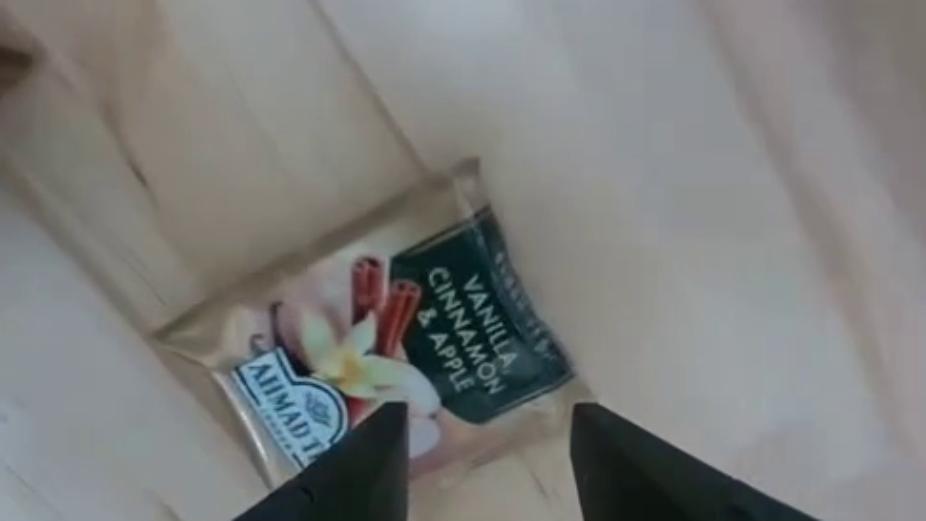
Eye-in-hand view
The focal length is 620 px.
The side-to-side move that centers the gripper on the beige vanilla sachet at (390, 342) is 19 mm to the left.
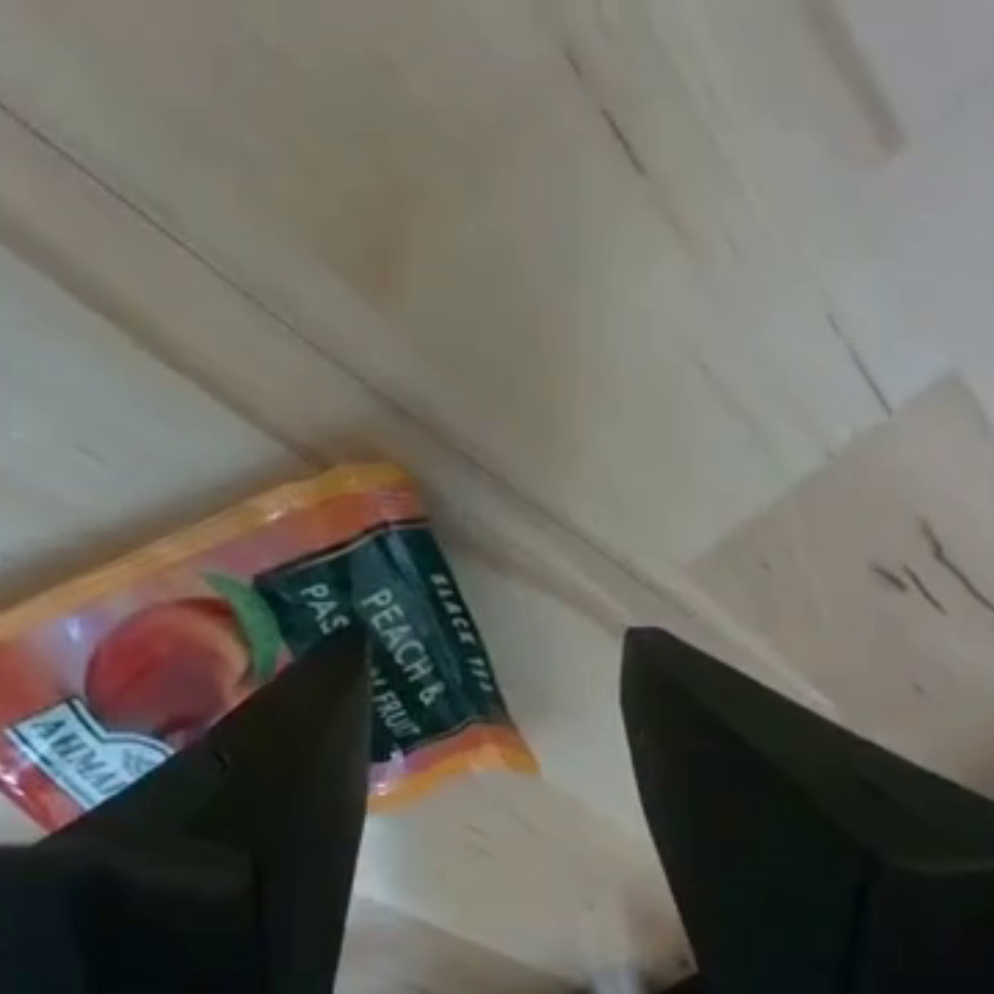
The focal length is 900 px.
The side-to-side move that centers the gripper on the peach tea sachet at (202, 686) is 39 mm to the left.
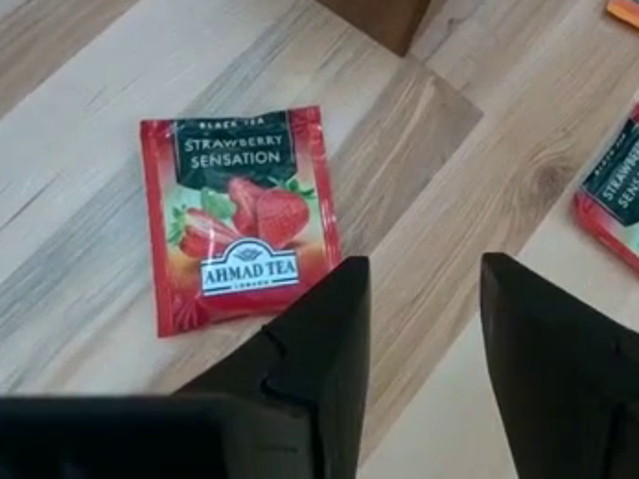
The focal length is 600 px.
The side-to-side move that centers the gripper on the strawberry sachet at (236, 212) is 59 mm to the left.
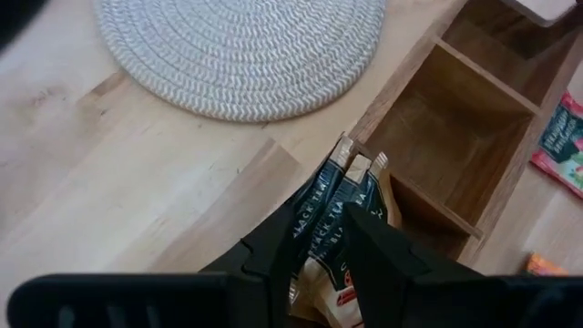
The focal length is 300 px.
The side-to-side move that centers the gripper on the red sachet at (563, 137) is 175 mm to the right.
